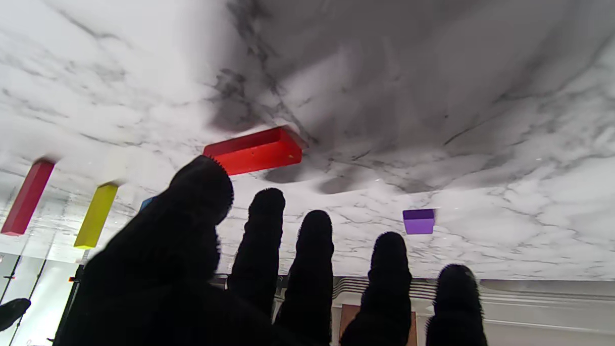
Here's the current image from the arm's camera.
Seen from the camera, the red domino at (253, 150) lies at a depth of 0.118 meters.
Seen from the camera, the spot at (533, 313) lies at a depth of 0.456 meters.
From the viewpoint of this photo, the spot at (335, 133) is 0.116 meters away.
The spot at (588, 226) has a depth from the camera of 0.203 meters.
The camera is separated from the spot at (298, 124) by 0.111 meters.
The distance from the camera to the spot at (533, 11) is 0.067 meters.
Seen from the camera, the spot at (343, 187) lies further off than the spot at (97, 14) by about 0.093 meters.
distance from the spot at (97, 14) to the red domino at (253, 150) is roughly 0.066 meters
